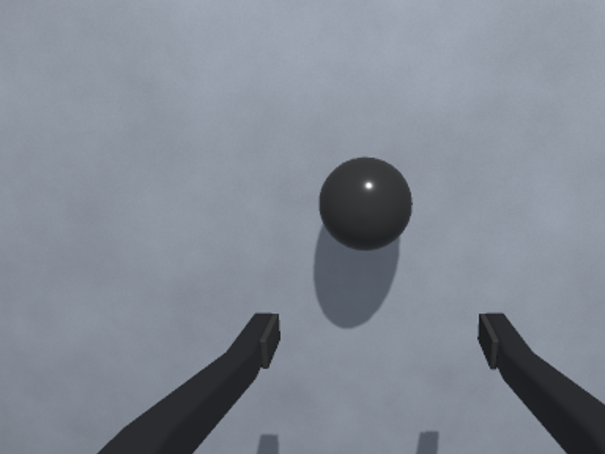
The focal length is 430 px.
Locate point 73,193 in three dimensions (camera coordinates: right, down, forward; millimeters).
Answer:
(-109, -17, 230)

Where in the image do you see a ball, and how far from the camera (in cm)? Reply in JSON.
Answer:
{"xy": [366, 204], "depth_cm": 16.1}

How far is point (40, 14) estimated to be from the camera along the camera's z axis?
209 mm

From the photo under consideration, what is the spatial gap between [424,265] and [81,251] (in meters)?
0.173

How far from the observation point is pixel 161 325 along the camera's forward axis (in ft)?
0.790

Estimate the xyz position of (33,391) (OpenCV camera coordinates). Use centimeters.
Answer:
(-14.5, 9.2, 26.8)

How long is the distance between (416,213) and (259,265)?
8.2 cm

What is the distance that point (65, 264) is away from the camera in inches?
9.51

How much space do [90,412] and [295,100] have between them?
209 mm

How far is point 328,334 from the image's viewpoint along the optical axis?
8.78 inches

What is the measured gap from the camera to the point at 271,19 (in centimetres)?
18.8

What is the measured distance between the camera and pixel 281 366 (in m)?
0.233

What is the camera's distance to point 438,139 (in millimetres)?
185

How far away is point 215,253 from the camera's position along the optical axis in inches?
8.79

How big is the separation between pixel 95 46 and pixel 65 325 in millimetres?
144
